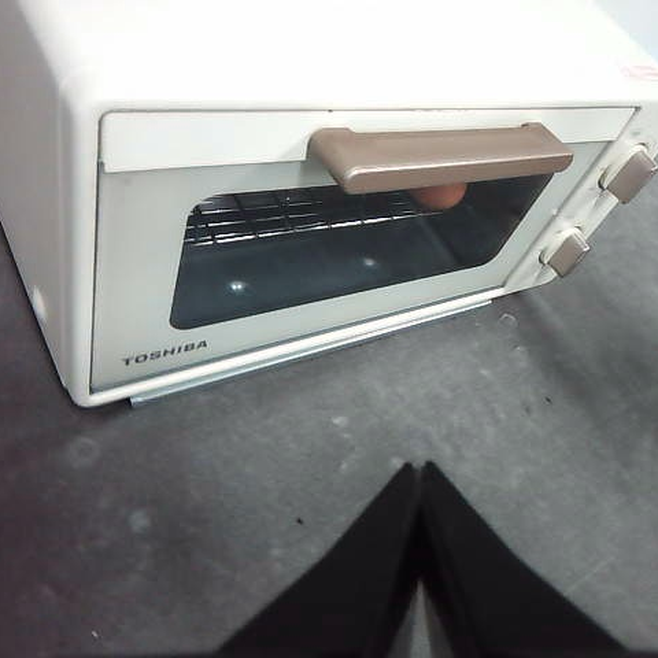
**What planar nudge makes the fingers point straight at the egg at pixel x=442, y=198? Tell me briefly.**
1.1 cm right and 1.9 cm up, then it's aligned.

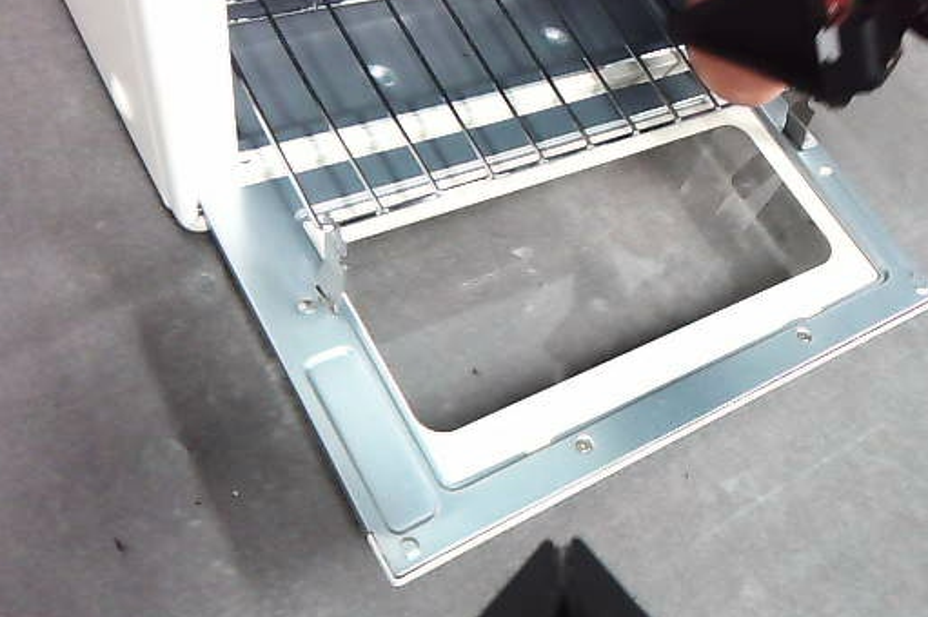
**What planar nudge makes the fingers point straight at the egg at pixel x=741, y=86? Tell me briefly.**
7.8 cm right and 5.8 cm up, then it's aligned.

